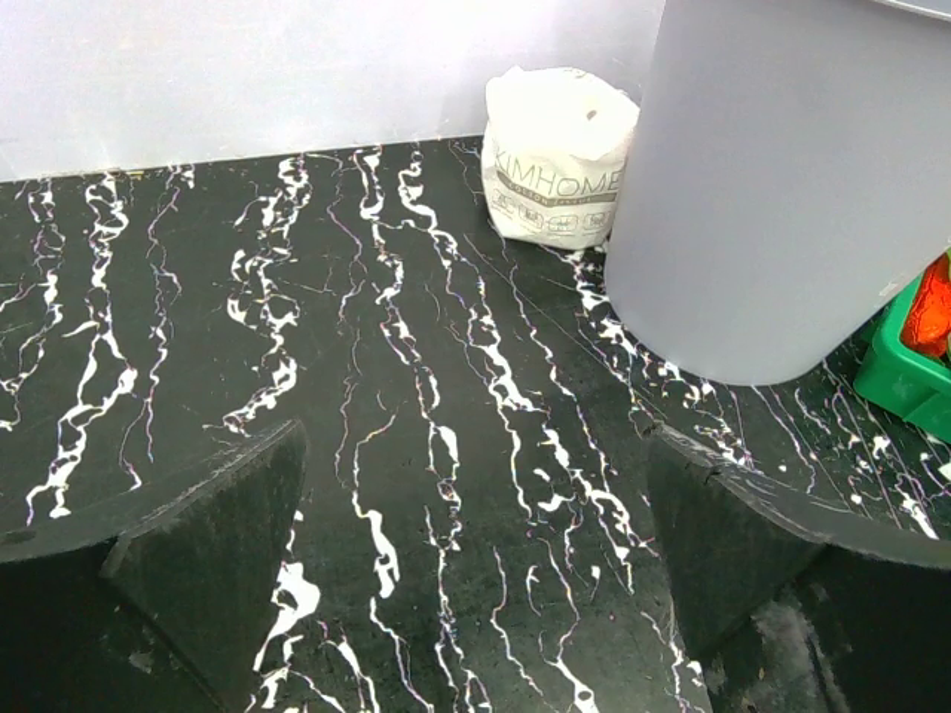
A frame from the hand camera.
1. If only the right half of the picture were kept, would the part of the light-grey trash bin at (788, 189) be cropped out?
No
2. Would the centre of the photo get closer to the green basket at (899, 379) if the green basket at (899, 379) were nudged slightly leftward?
Yes
